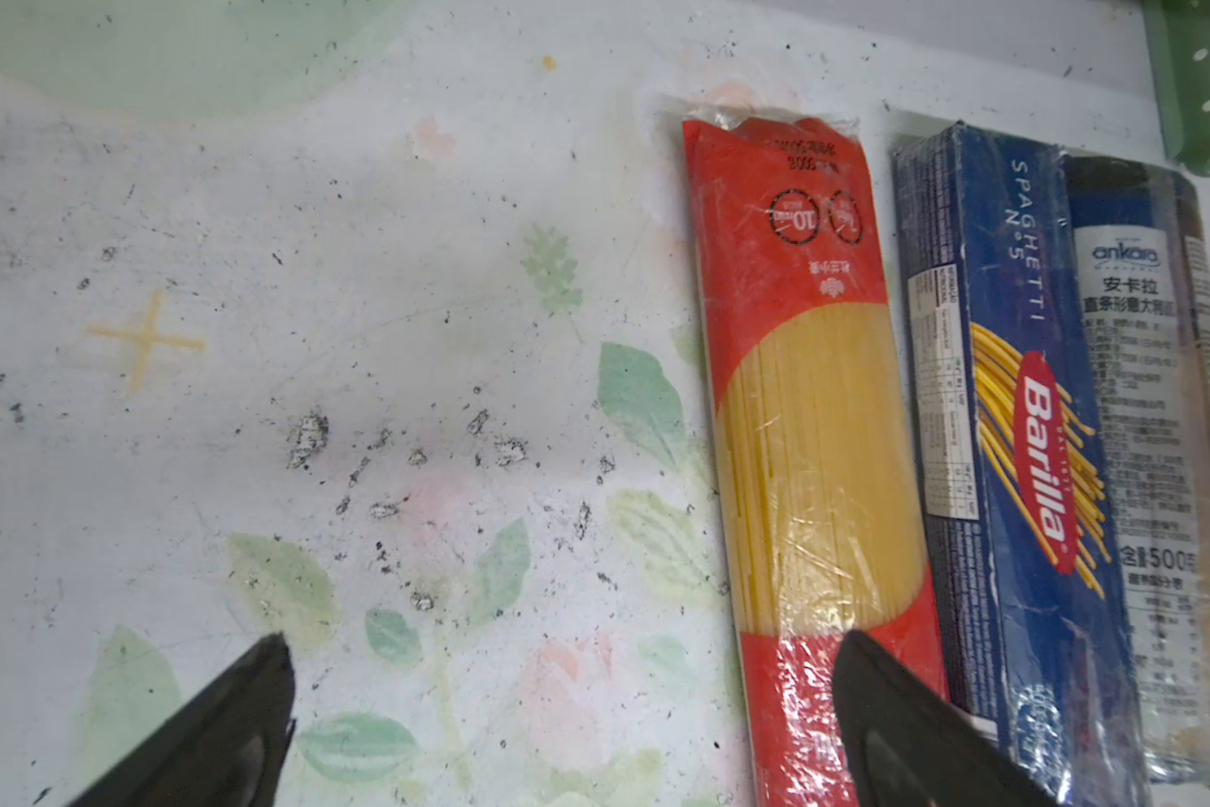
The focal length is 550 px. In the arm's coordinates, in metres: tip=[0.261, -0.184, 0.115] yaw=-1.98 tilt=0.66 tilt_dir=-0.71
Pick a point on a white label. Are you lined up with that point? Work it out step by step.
White label: at (936, 284)
Where the gripper would land, going straight down: (506, 561)
Gap right in the picture ~ 0.182 m
Gap up in the picture ~ 0.102 m
Picture right, in the arm's axes = (cos(yaw), sin(yaw)) = (cos(-1.98), sin(-1.98)) = (-0.398, -0.917)
Picture up, in the arm's axes = (-sin(yaw), cos(yaw)) = (0.917, -0.398)
Move = gap right * picture right + gap up * picture up = 0.182 * (-0.398, -0.917) + 0.102 * (0.917, -0.398) = (0.021, -0.207) m
Goal = tip + move = (0.261, -0.184) + (0.021, -0.207) = (0.282, -0.391) m
Distance to move = sqrt(0.021**2 + (-0.207)**2) = 0.208 m
Lined up (within 0.02 m)? 0.208 >= 0.02, so no
